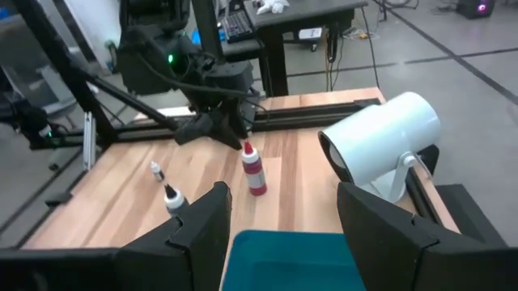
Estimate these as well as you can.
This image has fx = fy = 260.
Assuming the lens faces south, is the placed bottle @ (252,165) west or east of the white cylinder @ (391,129)?
East
To shift a digital zoom from framing the white cylinder @ (391,129) to framing the placed bottle @ (252,165), which horizontal direction must the view pan in the image, left or right?
Left
